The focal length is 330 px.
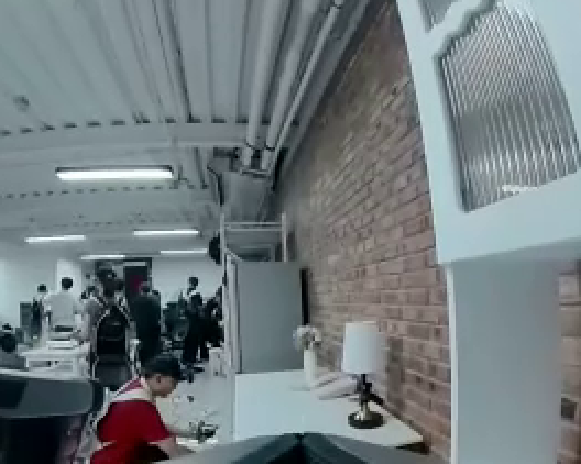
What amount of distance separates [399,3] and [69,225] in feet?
14.206

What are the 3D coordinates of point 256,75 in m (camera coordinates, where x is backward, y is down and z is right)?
(-1.927, -0.940, -0.209)

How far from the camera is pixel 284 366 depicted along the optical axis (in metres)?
2.341

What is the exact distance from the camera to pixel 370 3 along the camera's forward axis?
138.9cm

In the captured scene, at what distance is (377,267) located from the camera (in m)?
1.372

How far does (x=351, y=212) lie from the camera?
1.682 metres

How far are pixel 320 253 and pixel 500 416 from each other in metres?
1.835

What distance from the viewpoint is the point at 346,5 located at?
1441mm

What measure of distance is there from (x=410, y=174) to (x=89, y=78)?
2.502 meters

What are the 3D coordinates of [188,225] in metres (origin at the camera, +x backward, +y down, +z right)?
(-4.023, -0.094, -1.261)

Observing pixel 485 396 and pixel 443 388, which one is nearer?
pixel 485 396

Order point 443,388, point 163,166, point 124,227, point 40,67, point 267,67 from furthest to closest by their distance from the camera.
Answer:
point 124,227, point 163,166, point 40,67, point 267,67, point 443,388

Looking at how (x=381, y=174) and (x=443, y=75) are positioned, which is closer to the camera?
(x=443, y=75)

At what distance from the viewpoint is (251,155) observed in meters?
3.060

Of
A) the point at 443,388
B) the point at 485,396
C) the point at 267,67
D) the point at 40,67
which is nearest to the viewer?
the point at 485,396

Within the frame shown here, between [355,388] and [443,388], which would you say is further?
[355,388]

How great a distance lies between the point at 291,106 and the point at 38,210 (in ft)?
11.326

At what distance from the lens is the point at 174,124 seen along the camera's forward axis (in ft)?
10.202

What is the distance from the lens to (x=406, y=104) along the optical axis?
1.132 metres

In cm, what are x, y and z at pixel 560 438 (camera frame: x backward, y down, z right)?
(-46.4, 40.2, 54.1)

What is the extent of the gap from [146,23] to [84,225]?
274.7 cm

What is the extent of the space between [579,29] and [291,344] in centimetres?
242.2

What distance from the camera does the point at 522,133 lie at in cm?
30.4
